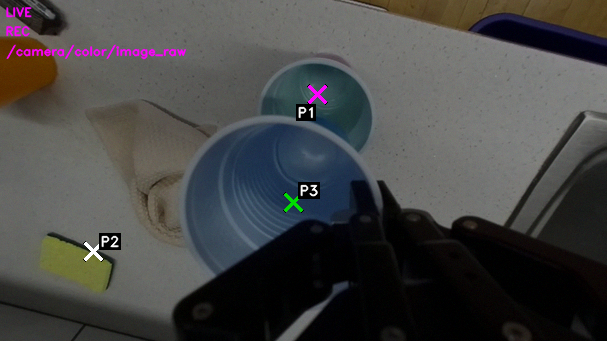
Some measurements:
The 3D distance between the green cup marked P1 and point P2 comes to 45 cm.
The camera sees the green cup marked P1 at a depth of 38 cm.
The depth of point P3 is 24 cm.
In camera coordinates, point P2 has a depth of 56 cm.
